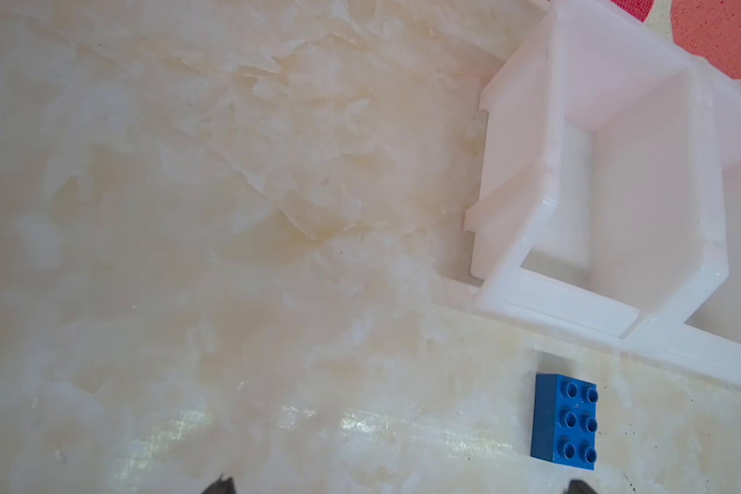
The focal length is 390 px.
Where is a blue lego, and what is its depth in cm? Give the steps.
Pixel: (562, 439)
Opposite edges: (533, 419), (596, 423)
Apparent size = √((596 − 533)² + (423 − 419)²) = 63 px
Actual size ≈ 3.8 cm
Distance from the camera = focal length × actual size ÷ apparent size = 390 × 3.8 ÷ 63 = 23.5 cm
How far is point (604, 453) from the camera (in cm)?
26.1
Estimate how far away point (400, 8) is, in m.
0.276
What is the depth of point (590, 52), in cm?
25.5
